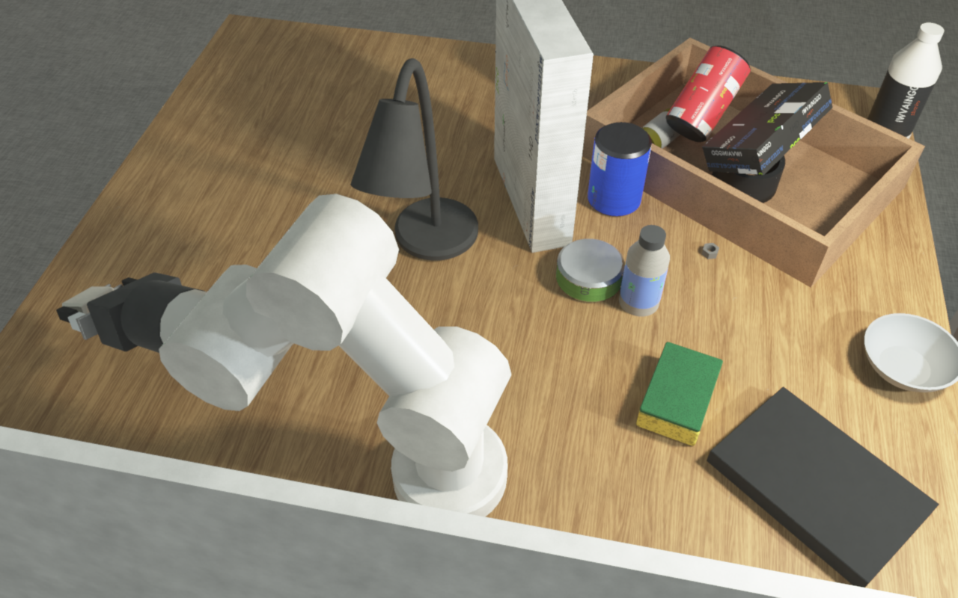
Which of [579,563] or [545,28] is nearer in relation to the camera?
[579,563]

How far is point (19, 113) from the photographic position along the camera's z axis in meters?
2.70

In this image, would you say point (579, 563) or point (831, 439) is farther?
point (831, 439)

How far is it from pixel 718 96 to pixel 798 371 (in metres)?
0.41

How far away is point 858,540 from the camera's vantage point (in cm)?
86.2

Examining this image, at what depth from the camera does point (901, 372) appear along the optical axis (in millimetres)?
1018

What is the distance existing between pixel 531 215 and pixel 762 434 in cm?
39.0

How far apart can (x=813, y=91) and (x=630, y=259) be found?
38.5 cm

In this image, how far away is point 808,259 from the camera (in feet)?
3.56

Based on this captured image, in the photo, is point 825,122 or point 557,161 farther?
point 825,122

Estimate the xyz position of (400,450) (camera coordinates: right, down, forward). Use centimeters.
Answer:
(-7.4, 14.3, 82.2)

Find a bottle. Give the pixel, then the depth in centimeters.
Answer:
(908,82), 120.9 centimeters

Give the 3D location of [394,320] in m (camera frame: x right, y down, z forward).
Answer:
(-0.073, 0.018, 0.750)

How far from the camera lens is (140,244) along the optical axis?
3.819 ft

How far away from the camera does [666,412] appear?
0.95 metres

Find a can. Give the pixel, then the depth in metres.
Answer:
(708, 93), 1.197 metres

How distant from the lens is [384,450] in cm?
95.7

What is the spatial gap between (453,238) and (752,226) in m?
0.39

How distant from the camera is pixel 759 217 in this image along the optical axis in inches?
43.47
